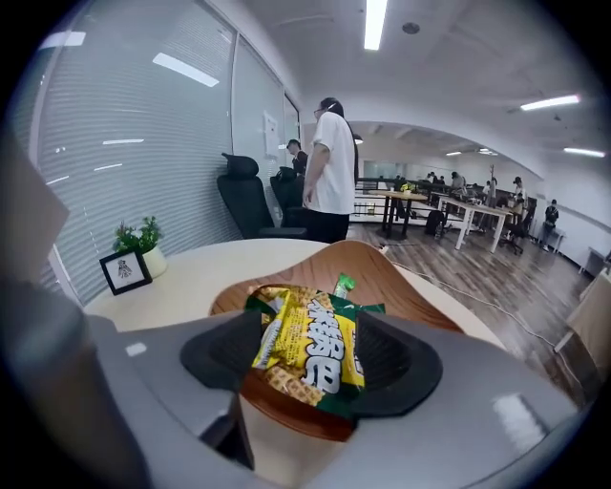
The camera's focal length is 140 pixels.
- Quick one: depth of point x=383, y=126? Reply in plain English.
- Point x=383, y=126 sits about 234.9 cm away.
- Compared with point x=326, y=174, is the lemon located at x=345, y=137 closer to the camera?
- I can't spot any lemon.
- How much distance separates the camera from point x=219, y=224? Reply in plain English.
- That's 87.8 cm.
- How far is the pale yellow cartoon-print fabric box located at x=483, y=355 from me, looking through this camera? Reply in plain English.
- I can't answer that: there isn't a pale yellow cartoon-print fabric box in the photo.
